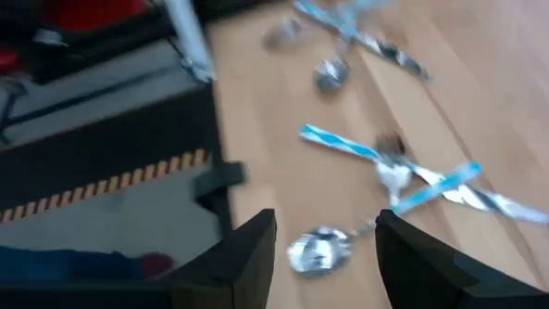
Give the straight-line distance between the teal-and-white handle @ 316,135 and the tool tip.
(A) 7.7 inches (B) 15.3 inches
(A)
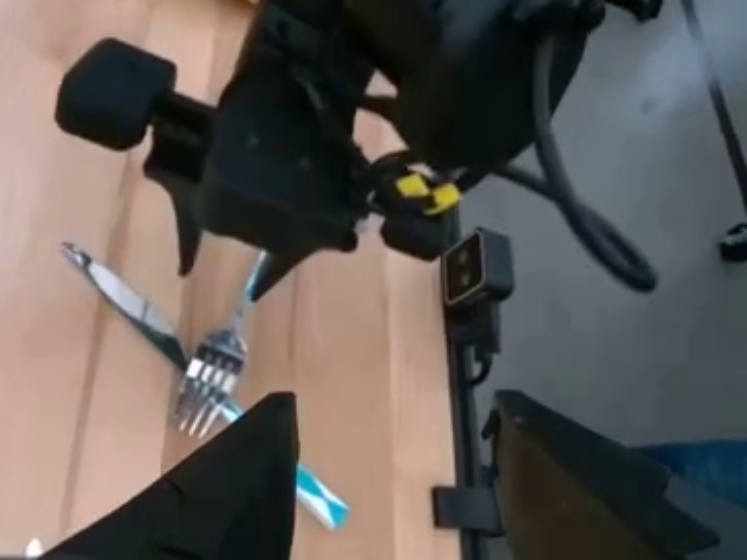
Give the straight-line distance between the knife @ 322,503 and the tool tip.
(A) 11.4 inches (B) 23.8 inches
(A)
